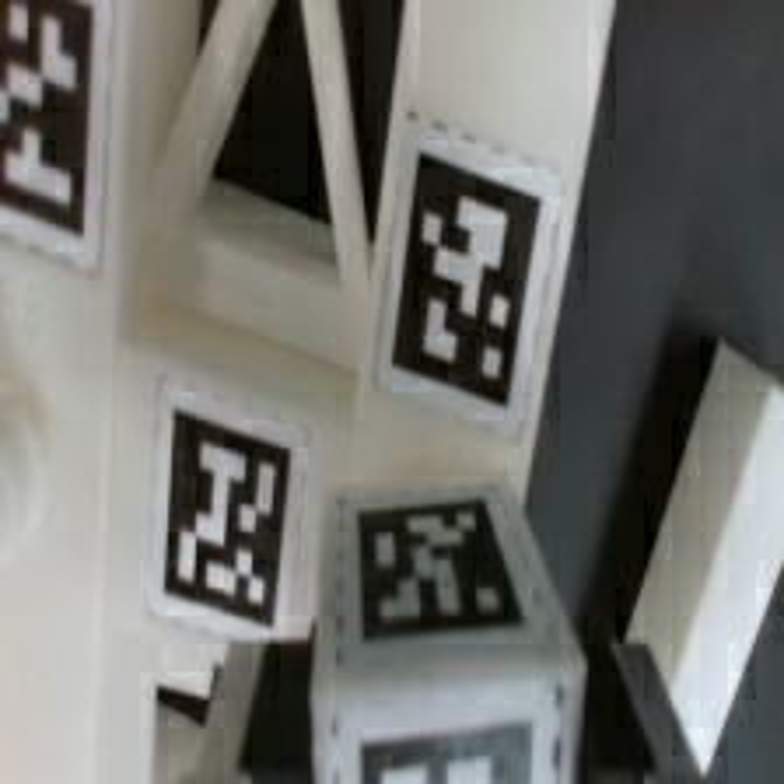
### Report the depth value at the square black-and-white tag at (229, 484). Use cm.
9.5 cm

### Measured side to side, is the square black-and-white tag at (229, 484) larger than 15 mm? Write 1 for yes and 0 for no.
1

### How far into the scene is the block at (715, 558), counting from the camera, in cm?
17.7 cm

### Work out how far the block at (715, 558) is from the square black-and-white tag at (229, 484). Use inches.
6.1 in

